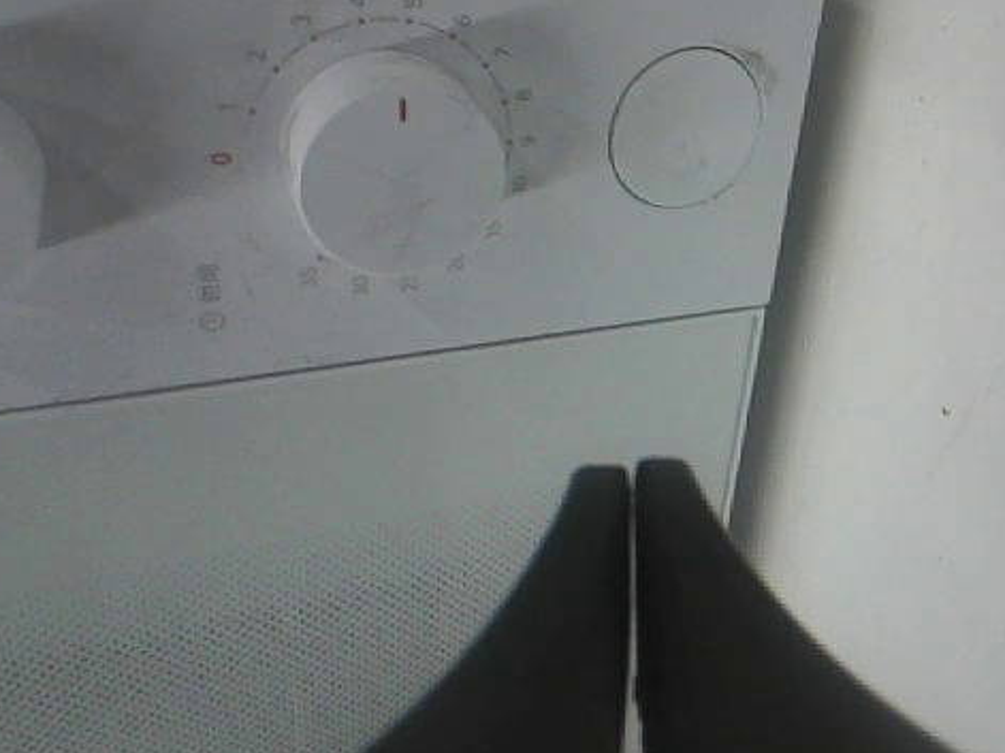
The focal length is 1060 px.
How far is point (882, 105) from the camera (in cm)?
23.0
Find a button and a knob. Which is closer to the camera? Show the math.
Button: pixel (681, 124), depth ~ 22.0 cm
Knob: pixel (397, 173), depth ~ 18.5 cm
Comparison: 18.5 < 22.0
Closer to the camera: knob
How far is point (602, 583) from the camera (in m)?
0.09
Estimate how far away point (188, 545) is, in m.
0.22
